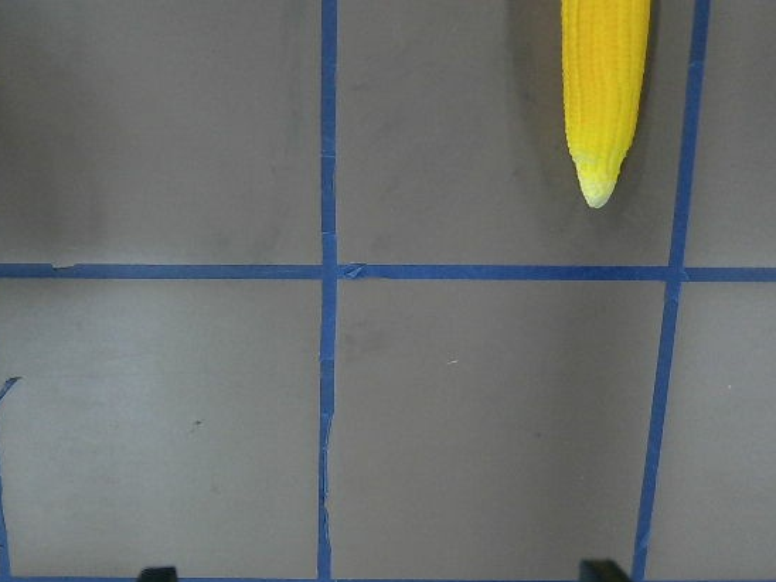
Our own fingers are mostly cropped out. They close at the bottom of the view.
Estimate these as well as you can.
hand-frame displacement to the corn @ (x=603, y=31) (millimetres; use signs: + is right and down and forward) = 146, -213, 242
